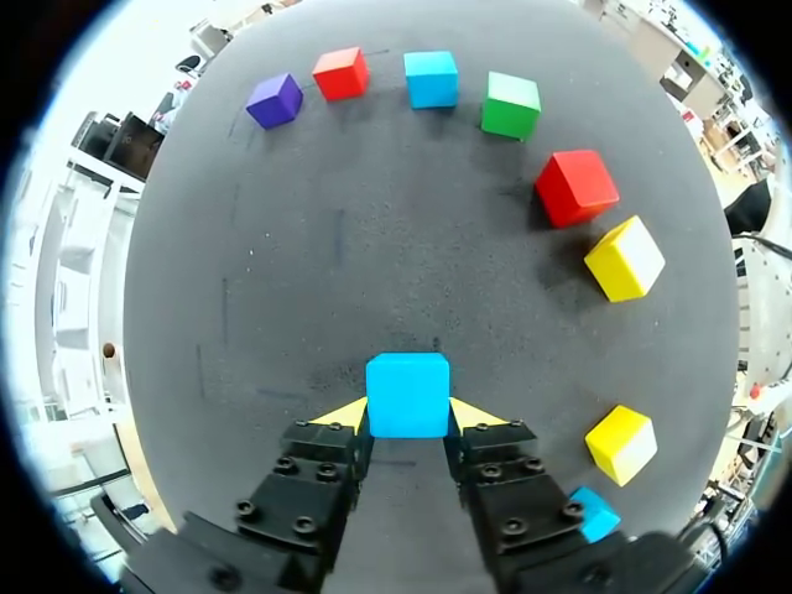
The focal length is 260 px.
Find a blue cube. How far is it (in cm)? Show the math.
Pixel: (408, 384)
Opposite edges: (366, 395), (449, 395)
Span in pixels = 449 - 366 = 83 px
True span ~ 3.1 cm
Depth = focal length * true span / span in pixels = 260 * 3.1 / 83 = 9.7 cm
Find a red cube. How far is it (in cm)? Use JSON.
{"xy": [576, 188], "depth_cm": 9.3}
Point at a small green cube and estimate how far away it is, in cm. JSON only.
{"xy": [512, 105], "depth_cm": 10.2}
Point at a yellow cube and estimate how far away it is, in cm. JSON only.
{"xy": [625, 262], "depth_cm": 8.8}
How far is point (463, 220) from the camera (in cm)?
12.8
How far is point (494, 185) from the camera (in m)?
0.127
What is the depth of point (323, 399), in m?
0.129
